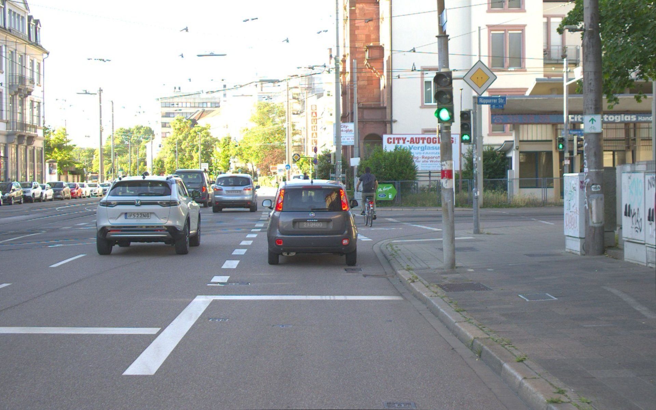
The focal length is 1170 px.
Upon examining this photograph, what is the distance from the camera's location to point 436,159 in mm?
65276

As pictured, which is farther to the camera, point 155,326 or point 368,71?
point 368,71

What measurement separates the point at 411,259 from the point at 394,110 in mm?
51726

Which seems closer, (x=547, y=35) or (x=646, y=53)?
(x=646, y=53)

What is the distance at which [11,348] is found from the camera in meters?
10.8

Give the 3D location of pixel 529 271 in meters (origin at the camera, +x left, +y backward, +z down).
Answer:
(-3.12, -17.94, 1.07)

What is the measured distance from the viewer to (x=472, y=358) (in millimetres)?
10255

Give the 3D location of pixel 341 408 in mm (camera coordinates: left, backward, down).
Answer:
(-105, -8012, 1414)

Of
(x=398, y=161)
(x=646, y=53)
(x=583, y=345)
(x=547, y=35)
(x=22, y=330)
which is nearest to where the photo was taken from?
(x=583, y=345)

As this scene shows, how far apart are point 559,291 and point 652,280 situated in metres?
1.50

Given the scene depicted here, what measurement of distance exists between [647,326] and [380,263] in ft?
33.8

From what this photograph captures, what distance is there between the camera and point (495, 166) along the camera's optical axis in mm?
66055

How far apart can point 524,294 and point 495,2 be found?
59.0 meters

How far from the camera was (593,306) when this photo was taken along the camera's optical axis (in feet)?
43.0

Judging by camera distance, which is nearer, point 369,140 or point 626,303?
point 626,303

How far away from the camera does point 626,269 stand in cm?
1748

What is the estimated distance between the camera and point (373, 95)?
77.8 metres

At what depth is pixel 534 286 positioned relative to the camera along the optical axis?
616 inches

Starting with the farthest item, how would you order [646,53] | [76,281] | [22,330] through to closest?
[646,53], [76,281], [22,330]

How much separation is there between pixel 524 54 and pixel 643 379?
6516 cm

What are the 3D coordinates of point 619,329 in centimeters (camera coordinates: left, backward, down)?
(-282, -1124, 123)

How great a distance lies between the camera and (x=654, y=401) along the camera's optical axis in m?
7.65

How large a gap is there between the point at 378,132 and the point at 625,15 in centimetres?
5227
